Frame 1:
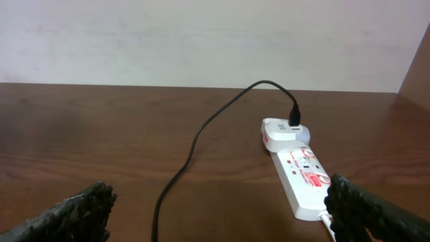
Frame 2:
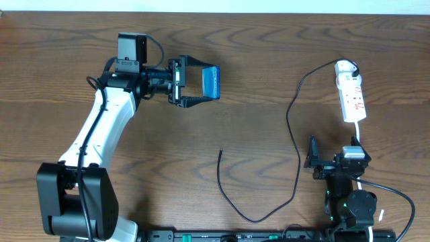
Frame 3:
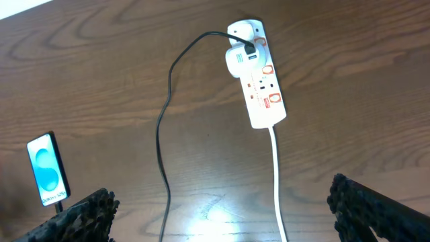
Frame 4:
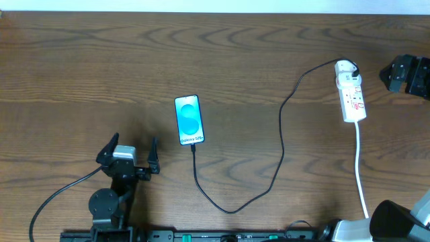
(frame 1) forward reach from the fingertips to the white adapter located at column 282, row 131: 23.4 cm
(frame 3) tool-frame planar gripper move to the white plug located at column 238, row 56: 4.3 cm right and 1.4 cm up
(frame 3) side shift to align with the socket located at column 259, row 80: 8.2 cm right
